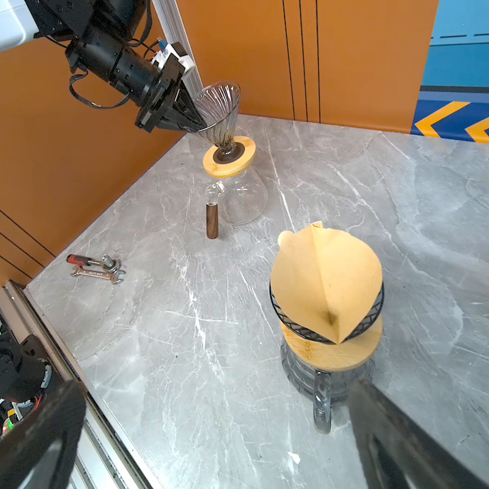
Input: Would the hand remain short of the wooden disc seen at (339, 357) following a 20cm forward move along its axis?
A: No B: Yes
Output: A: No
Input: Is the tan paper coffee filter seen at (325, 277) still farther away than 20cm along the line the tool tip is pointing?
A: Yes B: No
Output: B: No
Input: I'm aiming for the wooden disc seen at (339, 357): left or right from here?
A: left B: right
Output: B: right
Input: What lateral offset do the fingertips have to make up to be aligned with the tan paper coffee filter seen at (325, 277)?
A: right 10.8cm B: left 10.8cm
Output: A: right 10.8cm
